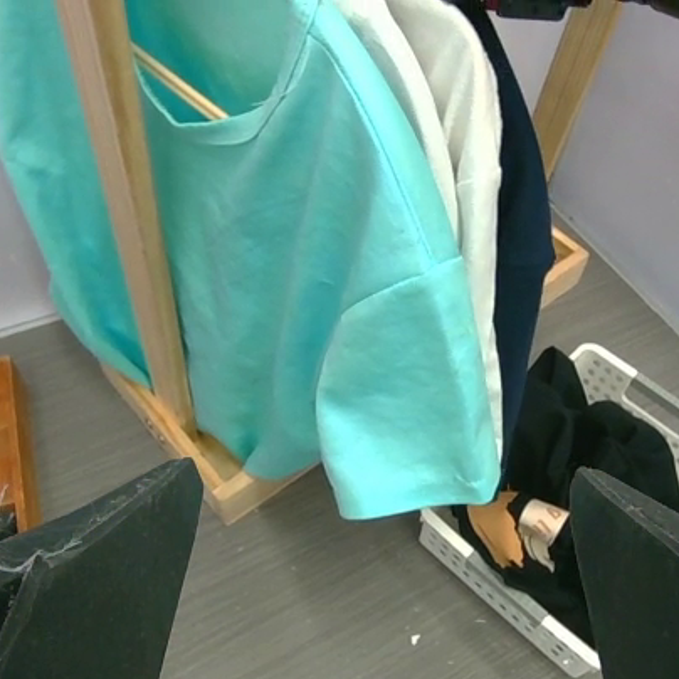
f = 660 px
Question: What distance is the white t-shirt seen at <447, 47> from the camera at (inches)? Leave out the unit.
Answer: 12.4

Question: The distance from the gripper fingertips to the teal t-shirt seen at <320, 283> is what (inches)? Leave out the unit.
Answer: 9.4

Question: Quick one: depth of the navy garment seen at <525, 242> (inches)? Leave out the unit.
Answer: 14.5

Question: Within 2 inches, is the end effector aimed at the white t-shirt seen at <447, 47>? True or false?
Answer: true

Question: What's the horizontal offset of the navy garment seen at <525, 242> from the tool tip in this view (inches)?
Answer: 3.0 right

